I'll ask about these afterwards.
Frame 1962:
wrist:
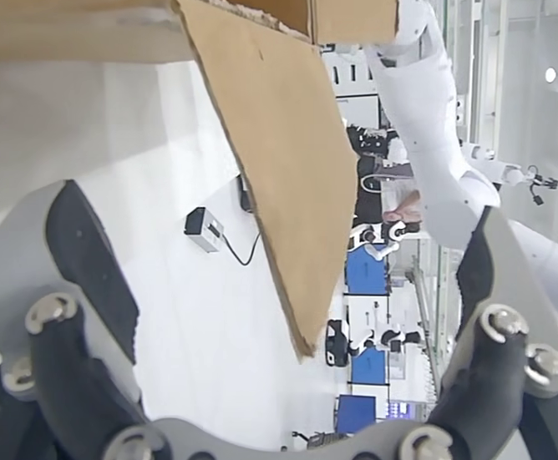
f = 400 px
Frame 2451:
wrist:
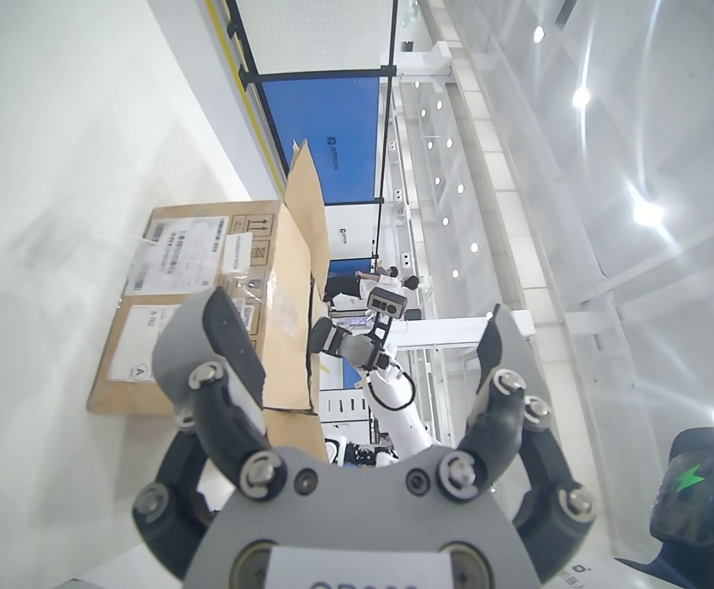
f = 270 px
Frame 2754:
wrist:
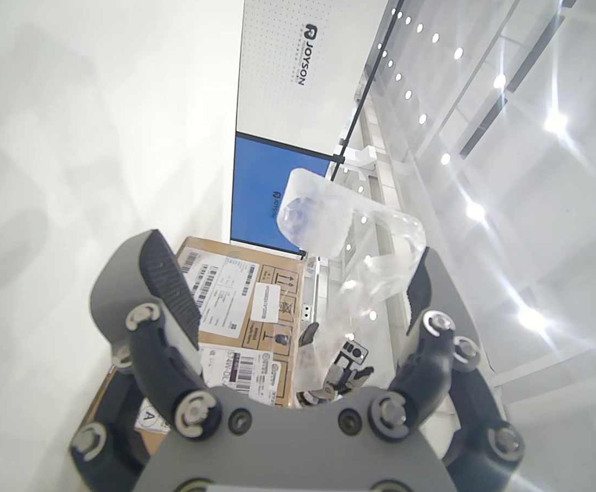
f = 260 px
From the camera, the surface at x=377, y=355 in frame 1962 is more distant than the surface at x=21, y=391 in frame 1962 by 5954 mm.
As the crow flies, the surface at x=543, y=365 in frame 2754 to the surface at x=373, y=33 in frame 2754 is 4905 mm.
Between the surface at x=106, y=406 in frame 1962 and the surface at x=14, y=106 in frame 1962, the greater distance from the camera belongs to the surface at x=14, y=106 in frame 1962.
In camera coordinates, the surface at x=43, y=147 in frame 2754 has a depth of 113 mm.
